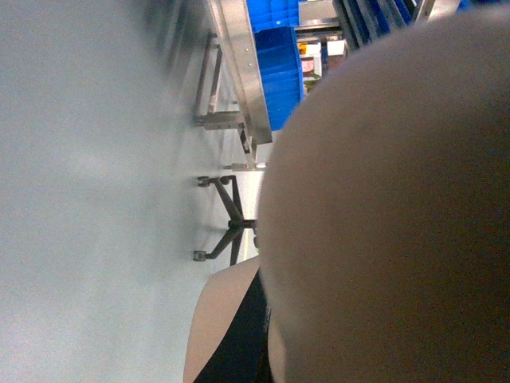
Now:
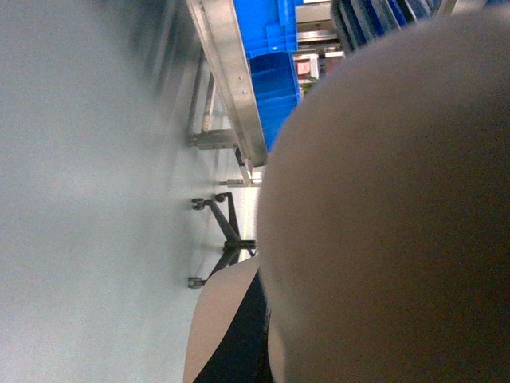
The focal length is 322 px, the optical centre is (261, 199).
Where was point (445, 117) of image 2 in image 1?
on the gripper
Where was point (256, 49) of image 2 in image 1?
[261, 22]
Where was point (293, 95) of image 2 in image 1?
[295, 70]
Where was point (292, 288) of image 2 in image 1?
on the gripper
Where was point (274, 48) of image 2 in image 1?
[278, 22]
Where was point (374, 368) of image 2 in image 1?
on the gripper
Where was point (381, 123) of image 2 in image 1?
on the gripper
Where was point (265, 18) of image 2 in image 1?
out of view
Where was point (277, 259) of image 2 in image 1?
on the gripper
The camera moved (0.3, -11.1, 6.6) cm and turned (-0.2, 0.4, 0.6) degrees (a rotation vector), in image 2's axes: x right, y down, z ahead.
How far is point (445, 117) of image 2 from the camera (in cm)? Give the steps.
Same point in image 1: it moves with the camera, so can't triangulate
Depth ~ 5.2 cm
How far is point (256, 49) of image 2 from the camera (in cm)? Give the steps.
Same point in image 1: (261, 22)
Lens distortion: small
Corrected for the turn = (261, 22) rotated by (0.2, -0.4, -0.6) degrees = (257, 21)
Shift in y = 21 - 49 = -28 px
Pixels from centre = 21 - 199 = -178 px
Depth = (focal length * move down - pixels from centre * move ahead) / shift = (322 * (-11.1) - (-178) * 6.6) / (-28) = (-3574.2 - (-1174.8)) / (-28) = -2399.4 / (-28) = 85.7 cm
